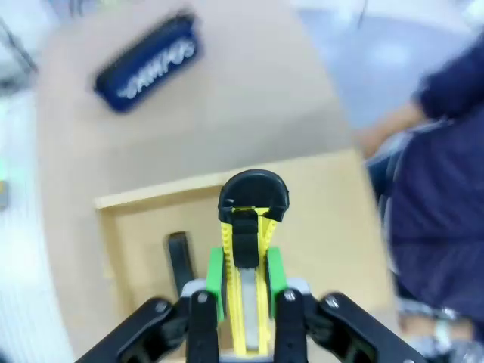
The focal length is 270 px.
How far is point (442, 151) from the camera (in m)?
0.358
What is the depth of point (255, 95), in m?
0.483
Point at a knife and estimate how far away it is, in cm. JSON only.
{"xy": [246, 257], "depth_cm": 13.0}
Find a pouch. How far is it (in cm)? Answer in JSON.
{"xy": [147, 65], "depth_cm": 39.4}
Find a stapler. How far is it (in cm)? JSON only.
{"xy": [179, 260], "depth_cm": 35.9}
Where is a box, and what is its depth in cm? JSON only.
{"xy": [150, 199], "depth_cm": 35.8}
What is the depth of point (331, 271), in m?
0.349
